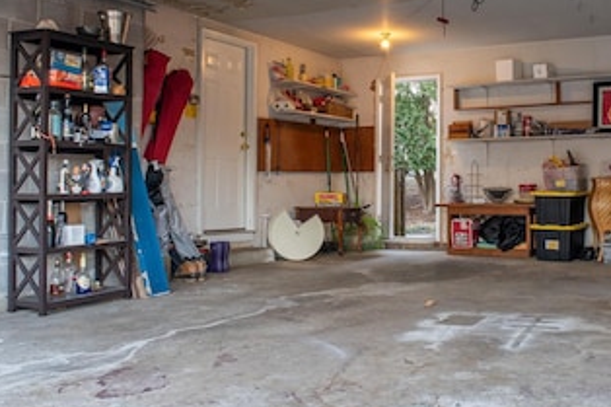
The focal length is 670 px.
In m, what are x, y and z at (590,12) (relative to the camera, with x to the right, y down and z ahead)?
(3.08, -2.07, 6.74)

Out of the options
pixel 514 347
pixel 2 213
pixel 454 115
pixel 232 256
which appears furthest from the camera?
pixel 454 115

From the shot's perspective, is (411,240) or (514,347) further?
(411,240)

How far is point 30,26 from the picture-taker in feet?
17.6

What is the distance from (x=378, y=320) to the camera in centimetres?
432

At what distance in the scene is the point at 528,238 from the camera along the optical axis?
7.77 m

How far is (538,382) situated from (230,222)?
17.2 ft

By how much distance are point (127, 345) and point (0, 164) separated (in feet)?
6.70

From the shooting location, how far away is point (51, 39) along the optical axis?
16.7ft

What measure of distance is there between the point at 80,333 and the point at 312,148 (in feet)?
16.7

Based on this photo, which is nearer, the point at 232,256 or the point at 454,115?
the point at 232,256

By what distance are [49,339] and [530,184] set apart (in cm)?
605

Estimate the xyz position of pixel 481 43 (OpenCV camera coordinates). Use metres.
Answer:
(2.32, -2.11, 8.46)

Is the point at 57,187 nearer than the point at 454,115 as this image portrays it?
Yes

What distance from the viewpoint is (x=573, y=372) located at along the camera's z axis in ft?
9.61

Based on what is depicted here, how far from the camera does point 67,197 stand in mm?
5179

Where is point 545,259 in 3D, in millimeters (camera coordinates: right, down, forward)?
(2789, 663, 7452)

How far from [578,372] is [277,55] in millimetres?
6232

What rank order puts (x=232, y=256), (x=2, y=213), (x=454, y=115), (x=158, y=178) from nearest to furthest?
(x=2, y=213)
(x=158, y=178)
(x=232, y=256)
(x=454, y=115)

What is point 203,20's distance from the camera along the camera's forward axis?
7290mm

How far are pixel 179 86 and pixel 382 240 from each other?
12.2 feet

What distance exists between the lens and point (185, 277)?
6.53m

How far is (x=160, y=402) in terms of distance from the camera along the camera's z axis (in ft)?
9.48
